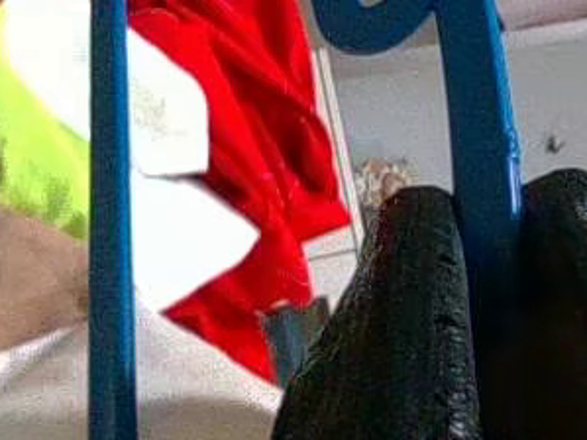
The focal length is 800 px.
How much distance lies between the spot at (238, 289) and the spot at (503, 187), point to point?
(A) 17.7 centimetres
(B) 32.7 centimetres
B

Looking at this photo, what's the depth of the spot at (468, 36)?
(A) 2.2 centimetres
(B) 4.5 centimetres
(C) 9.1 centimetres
C

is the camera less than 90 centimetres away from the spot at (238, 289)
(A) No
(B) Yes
B

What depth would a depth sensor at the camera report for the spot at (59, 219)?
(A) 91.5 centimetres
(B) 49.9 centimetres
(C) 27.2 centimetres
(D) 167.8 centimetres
C

